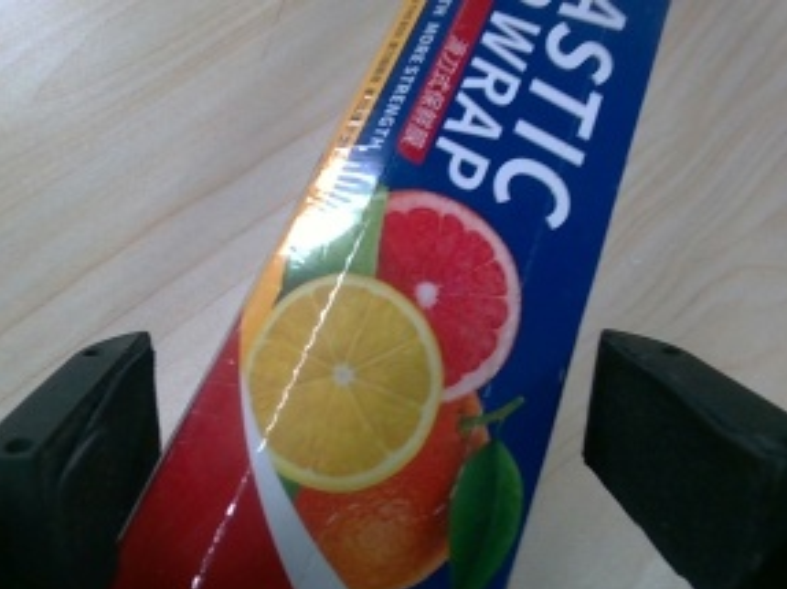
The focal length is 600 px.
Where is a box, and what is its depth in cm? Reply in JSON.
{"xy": [322, 538], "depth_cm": 7.7}
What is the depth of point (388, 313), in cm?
8.8
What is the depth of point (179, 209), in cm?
15.0
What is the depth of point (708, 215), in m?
0.171
